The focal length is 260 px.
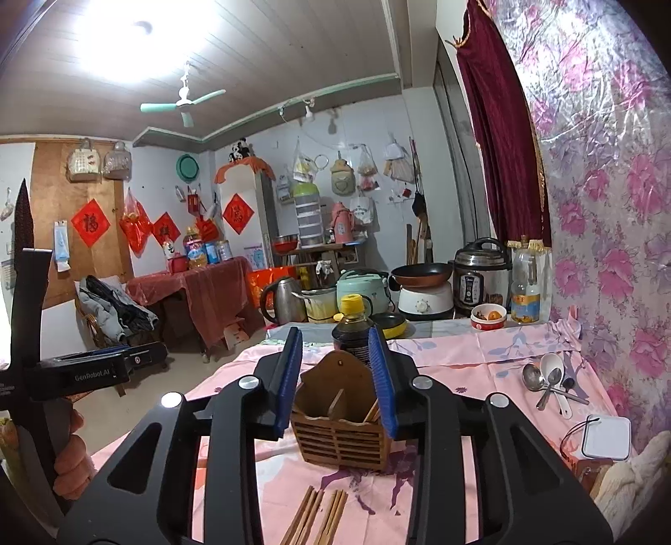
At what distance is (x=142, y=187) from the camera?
2087 millimetres

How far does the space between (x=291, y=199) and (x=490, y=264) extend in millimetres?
2269

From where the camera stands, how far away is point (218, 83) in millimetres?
1522

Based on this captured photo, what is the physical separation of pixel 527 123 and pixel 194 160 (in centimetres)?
346.3

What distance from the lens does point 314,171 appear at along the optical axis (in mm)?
2611

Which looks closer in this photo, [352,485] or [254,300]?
[352,485]

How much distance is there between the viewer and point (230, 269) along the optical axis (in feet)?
6.88

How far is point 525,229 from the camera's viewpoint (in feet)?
2.06

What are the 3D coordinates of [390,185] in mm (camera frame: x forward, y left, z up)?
(2419, -536, 811)

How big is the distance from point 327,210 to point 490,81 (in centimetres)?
202.0

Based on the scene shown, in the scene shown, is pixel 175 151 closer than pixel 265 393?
No

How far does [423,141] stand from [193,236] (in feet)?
7.07

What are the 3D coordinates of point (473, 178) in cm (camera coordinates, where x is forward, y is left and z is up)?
(200.9, -125.0, 81.7)

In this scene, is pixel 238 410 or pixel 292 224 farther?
pixel 292 224

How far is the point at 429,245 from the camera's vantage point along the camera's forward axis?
2.30 meters

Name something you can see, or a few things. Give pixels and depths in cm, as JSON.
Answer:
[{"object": "wooden utensil holder", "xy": [342, 424], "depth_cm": 30.9}]

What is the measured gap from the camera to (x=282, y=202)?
2.76 metres

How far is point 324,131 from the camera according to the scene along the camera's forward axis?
98.39 inches
